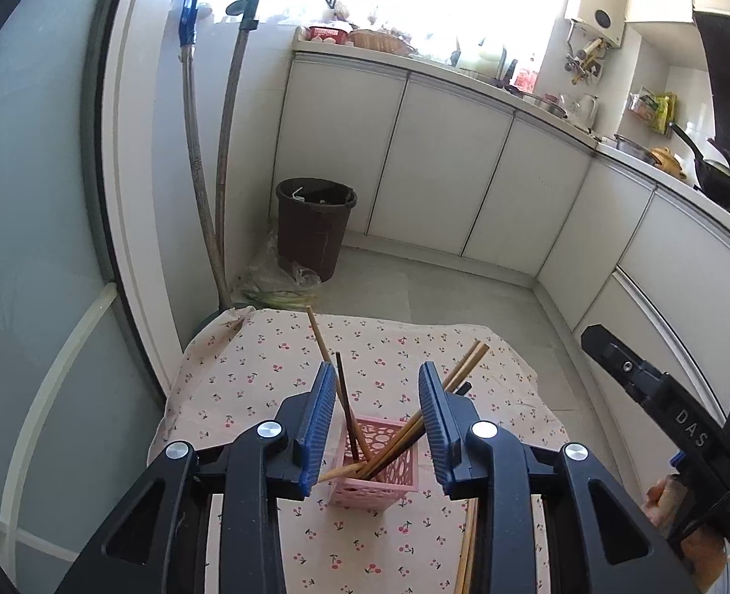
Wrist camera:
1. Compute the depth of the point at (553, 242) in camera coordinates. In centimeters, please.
117.6
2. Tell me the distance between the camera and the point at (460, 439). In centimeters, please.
7.7
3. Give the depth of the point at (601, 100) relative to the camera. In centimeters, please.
106.1
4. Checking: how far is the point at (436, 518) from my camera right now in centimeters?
29.9
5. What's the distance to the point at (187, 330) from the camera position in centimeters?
63.5
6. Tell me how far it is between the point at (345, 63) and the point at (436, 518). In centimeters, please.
118.0
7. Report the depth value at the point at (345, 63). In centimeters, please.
82.0
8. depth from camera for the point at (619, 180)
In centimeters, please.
77.6
